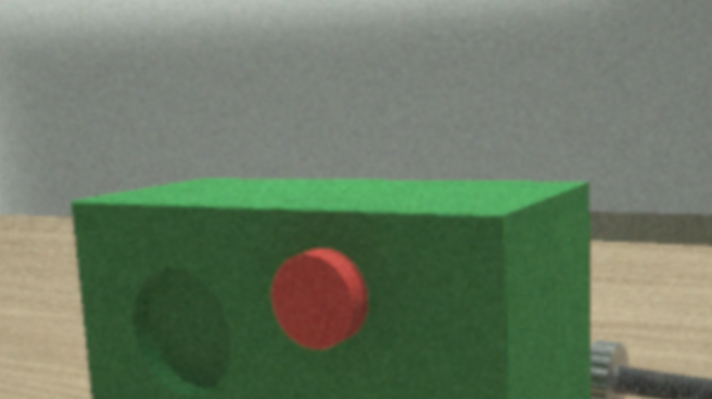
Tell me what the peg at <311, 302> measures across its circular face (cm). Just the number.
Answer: 2.5
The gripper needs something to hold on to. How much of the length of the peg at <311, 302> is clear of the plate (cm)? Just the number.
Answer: 0.8
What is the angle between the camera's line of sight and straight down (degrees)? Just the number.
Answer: 83
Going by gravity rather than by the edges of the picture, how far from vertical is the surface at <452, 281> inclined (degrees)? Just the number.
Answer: 0
